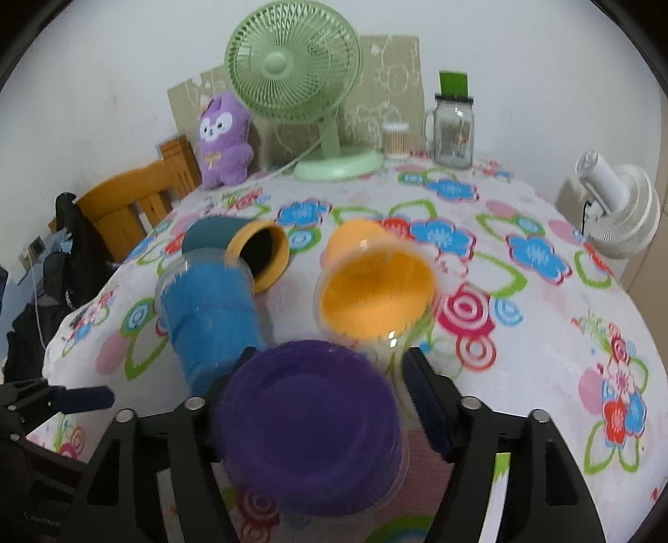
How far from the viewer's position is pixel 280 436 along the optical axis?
0.06 m

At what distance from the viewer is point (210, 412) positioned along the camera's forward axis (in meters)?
0.07

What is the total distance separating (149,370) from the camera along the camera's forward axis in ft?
0.56

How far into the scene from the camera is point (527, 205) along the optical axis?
0.28m

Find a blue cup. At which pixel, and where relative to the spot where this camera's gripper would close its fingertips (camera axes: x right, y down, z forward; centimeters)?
(209, 318), offset (-6.7, -1.9, -0.2)

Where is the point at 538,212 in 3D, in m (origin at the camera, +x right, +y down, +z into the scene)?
(0.291, -0.103, 0.264)

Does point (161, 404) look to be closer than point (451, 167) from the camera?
Yes

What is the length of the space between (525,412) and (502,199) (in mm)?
304

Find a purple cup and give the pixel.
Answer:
(309, 426)

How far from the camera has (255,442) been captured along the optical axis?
5.9 centimetres

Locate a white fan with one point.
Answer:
[618, 209]

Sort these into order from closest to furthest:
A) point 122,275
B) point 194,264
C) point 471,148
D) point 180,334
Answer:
point 180,334, point 194,264, point 122,275, point 471,148

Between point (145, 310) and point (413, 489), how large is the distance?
291 mm

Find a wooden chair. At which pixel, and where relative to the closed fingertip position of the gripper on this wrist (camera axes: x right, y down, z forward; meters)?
[134,196], offset (-0.586, -0.299, 0.431)

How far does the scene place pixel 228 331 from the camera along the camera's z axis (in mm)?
126

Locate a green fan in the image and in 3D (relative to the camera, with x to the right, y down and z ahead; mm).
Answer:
(292, 75), at (-52, -282, 257)

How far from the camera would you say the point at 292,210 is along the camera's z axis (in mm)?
335

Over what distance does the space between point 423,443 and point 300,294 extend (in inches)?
5.81

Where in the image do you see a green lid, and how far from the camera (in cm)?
(454, 84), 29.5 cm

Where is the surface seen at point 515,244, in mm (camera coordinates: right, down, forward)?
(195, -44, 220)

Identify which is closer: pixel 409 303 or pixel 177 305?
pixel 177 305

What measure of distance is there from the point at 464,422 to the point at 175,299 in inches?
6.07

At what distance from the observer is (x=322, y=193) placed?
0.37 metres
